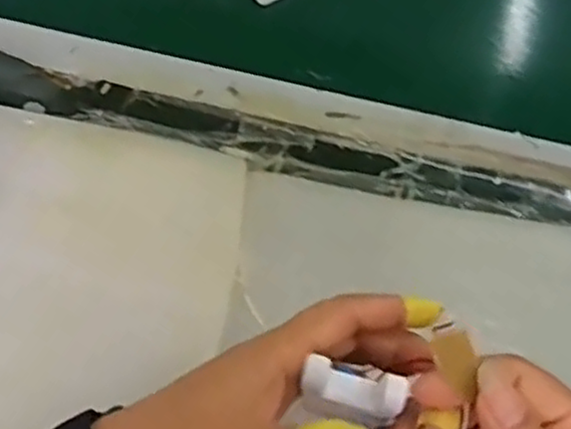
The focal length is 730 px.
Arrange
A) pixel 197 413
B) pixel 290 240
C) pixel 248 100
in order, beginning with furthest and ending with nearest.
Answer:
pixel 248 100 → pixel 290 240 → pixel 197 413

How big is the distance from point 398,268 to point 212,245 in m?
0.122

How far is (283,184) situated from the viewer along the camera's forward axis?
19.69 inches

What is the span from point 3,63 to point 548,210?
412mm

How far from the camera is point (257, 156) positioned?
51.1cm

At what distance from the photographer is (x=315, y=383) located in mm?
285

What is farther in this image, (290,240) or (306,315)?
(290,240)

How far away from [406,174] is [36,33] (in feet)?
1.031

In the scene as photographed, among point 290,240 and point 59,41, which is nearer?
point 290,240

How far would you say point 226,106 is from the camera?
21.20 inches

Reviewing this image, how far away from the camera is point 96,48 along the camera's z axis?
0.563 meters

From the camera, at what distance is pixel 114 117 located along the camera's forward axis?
519mm

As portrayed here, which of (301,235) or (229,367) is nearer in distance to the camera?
(229,367)

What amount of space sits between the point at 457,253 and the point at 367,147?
0.103m

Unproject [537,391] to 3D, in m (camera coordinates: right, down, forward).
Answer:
(0.095, 0.067, 0.287)

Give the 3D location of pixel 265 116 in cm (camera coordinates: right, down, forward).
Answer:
(-1.6, -7.4, 53.8)

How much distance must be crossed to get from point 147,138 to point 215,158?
0.050 metres

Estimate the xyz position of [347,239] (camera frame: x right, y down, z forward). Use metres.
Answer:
(0.040, 0.016, 0.486)

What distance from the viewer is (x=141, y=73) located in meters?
0.546

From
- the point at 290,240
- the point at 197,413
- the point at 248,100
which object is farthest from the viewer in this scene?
the point at 248,100

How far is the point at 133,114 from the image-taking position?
52.6 centimetres

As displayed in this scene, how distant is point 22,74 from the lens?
53.3 centimetres

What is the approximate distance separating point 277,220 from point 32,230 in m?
0.157
